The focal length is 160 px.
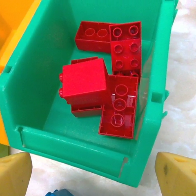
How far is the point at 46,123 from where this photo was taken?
18.4 cm

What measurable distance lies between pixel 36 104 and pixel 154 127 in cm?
11.6

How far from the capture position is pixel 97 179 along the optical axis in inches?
6.19

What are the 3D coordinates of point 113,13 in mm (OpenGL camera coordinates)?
(18, 97, -186)

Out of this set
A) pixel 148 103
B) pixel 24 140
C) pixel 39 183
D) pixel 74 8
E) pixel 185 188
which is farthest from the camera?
pixel 74 8

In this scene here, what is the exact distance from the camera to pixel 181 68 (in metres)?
0.192

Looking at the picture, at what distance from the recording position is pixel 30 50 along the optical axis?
0.137 metres

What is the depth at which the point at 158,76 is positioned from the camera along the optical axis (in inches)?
4.17

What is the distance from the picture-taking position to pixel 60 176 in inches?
6.42

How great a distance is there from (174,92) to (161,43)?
3.28 inches

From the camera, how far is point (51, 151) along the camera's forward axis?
13.7 centimetres

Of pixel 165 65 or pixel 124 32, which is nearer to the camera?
pixel 165 65

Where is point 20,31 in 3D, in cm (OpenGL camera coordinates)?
(-7.0, 6.0, -14.3)

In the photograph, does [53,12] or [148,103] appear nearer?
[148,103]

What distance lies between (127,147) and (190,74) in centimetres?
11.1

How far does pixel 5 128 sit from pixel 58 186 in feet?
0.257

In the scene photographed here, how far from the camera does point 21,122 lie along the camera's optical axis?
0.143 meters
